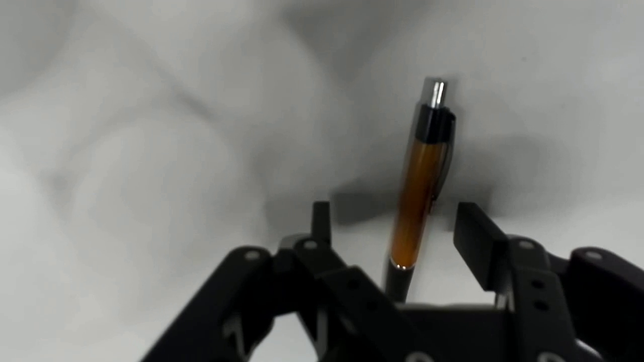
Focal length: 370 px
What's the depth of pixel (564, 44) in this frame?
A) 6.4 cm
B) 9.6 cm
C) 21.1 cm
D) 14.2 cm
D) 14.2 cm
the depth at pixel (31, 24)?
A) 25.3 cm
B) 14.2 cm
B) 14.2 cm
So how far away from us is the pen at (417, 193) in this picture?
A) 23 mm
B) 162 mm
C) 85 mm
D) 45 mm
B) 162 mm
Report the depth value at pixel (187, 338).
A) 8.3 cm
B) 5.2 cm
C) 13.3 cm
A) 8.3 cm
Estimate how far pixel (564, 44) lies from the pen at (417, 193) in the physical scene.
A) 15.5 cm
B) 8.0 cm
B) 8.0 cm
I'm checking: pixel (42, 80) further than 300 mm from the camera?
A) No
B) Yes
A) No
